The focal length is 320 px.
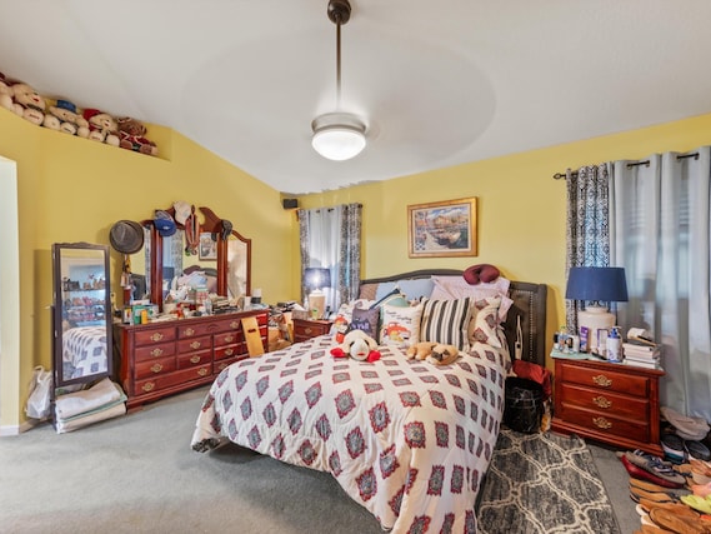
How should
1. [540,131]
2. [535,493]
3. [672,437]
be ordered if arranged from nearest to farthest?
[535,493], [672,437], [540,131]

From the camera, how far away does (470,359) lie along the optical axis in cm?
232

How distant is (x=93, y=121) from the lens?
2.88 meters

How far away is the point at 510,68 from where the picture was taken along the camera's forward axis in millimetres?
2123

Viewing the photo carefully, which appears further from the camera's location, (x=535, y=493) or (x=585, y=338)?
(x=585, y=338)

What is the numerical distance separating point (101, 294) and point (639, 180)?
459 centimetres

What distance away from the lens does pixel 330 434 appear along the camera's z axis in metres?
1.71

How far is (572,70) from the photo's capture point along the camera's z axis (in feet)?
6.89

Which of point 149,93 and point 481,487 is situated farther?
point 149,93

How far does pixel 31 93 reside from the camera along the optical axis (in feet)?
8.13

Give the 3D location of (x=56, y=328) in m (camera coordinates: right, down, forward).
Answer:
(-2.42, 0.49, 2.47)

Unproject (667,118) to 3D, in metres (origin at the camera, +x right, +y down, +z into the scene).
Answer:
(2.32, -1.11, 2.51)

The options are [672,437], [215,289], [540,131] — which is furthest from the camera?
[215,289]

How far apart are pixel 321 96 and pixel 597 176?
2.35m

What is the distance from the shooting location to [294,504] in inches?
70.0

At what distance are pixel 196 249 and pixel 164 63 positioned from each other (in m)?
1.92

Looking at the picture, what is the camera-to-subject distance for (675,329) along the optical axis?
249 cm

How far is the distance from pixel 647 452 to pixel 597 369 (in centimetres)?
56

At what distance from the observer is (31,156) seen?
2451 mm

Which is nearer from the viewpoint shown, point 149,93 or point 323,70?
point 323,70

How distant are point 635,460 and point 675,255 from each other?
1482mm

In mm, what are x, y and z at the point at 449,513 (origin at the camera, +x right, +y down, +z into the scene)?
(419, 1117, 1480)

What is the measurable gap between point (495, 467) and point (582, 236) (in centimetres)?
197
